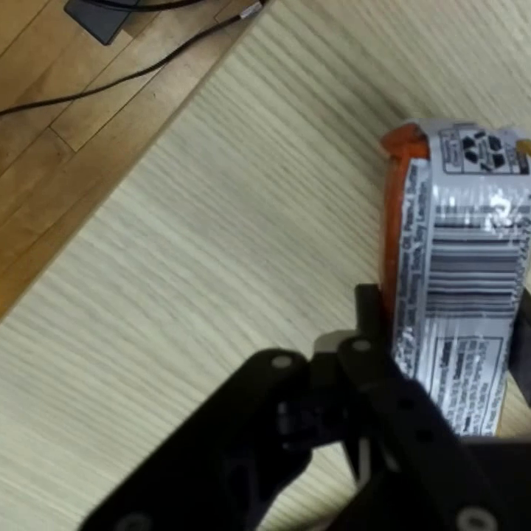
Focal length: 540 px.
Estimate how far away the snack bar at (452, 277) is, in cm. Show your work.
Real span ≈ 3.7 cm
Endpoints: (383, 277), (525, 278)
Apparent span = √((525 − 383)² + (278 − 277)²) = 142 px
Distance from the camera = focal length × real span / apparent span = 540 × 3.7 / 142 = 14.1 cm
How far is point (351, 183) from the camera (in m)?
0.195
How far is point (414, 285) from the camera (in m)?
0.141
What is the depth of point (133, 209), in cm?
19.7
